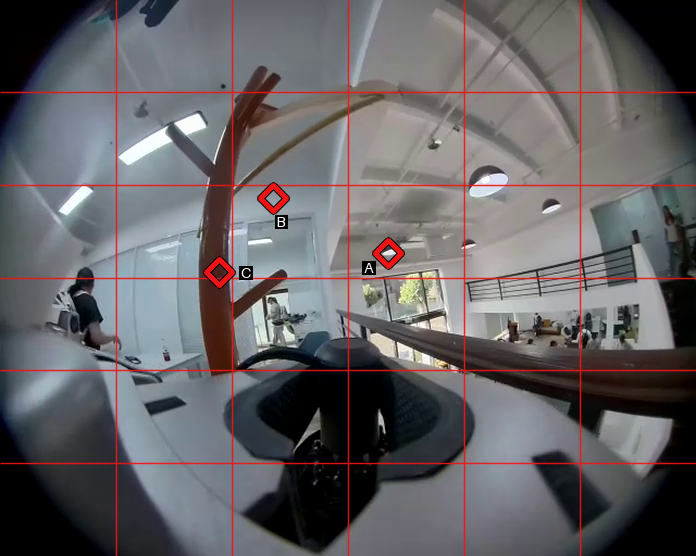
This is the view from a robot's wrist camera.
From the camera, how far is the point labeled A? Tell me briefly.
4.26 meters or so.
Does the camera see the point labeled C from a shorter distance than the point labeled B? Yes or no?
Yes.
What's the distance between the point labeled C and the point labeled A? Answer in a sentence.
The distance is about 4.32 meters.
